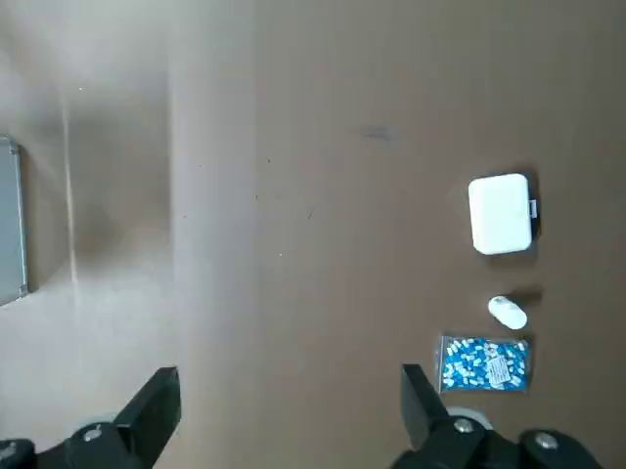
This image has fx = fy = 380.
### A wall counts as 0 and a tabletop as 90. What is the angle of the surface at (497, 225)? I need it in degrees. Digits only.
88

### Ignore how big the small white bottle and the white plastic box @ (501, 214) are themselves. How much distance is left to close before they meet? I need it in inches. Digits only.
2.8

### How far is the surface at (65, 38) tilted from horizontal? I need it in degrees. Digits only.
0

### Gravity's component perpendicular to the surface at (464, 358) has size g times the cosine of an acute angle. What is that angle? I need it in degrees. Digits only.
4

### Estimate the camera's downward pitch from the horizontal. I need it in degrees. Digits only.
82

